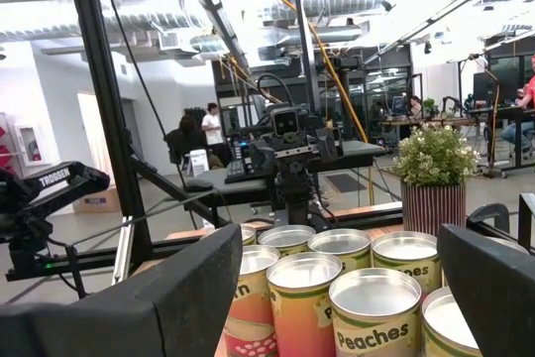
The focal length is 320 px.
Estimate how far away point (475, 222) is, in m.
0.667
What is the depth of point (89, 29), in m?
0.638
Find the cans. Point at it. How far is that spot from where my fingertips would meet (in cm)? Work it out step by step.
Where the fingertips would meet: at (345, 235), depth ≈ 10.9 cm
Cans: at (376, 307), depth ≈ 22.1 cm
Forward = object depth - fingertip depth = 22.1 - 10.9 = 11.2 cm
Right of the fingertips ≈ 3.3 cm
Down from the fingertips ≈ 6.9 cm
Total distance = √(forward² + right² + down²) = √(11.2² + 3.3² + 6.9²) = 13.6 cm
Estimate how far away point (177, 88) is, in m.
4.532
